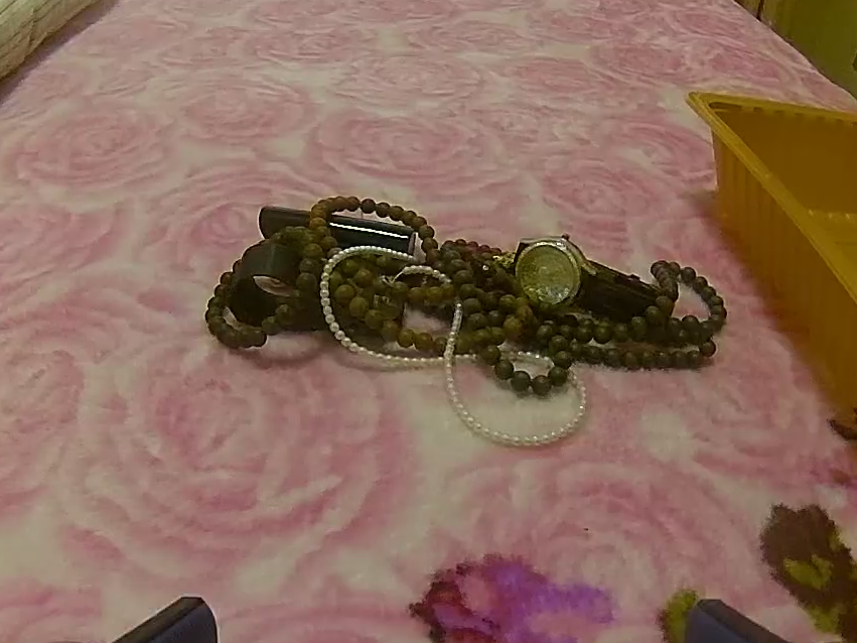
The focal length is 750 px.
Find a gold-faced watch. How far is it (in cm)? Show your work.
Position in the image: (547, 267)
Edge pixels: (514, 250), (629, 318)
Size in pixels = √((629 − 514)² + (318 − 250)²) = 134 px
Actual size ≈ 5.9 cm
Depth = focal length × actual size / size in pixels = 750 × 5.9 / 134 = 33.0 cm
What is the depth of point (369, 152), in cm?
44.2
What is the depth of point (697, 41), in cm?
71.2
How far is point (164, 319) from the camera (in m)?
0.31
